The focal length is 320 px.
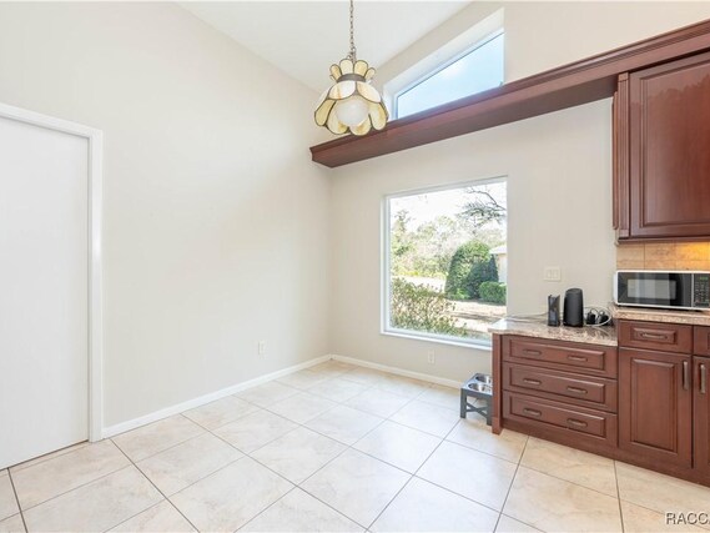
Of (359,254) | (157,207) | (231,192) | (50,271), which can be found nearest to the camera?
(50,271)

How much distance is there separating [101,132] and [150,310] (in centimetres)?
141

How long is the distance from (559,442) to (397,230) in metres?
2.61

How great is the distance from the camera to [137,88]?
2614mm

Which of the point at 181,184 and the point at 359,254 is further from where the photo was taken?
the point at 359,254

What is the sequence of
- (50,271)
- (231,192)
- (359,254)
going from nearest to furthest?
(50,271)
(231,192)
(359,254)

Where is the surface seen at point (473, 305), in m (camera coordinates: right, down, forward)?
(1.27, 0.41, 3.39)

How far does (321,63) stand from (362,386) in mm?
3675

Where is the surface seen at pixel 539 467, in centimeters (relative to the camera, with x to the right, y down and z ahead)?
(119, 129, 203)

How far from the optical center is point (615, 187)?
90.7 inches

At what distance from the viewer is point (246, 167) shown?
338cm

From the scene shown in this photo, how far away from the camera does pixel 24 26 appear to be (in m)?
2.09

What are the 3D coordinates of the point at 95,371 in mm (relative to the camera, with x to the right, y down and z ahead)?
(-1938, 782, 2404)

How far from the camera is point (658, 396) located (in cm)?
193

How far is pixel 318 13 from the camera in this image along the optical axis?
3.03 m

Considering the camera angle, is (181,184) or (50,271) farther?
(181,184)

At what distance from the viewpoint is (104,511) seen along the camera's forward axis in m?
1.73

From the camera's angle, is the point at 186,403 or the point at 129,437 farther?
the point at 186,403

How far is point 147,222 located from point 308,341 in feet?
7.49

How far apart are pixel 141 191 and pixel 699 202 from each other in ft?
13.0

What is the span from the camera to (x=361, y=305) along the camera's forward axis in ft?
13.7

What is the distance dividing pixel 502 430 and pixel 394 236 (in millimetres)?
2351

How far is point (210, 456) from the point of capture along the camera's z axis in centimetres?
222
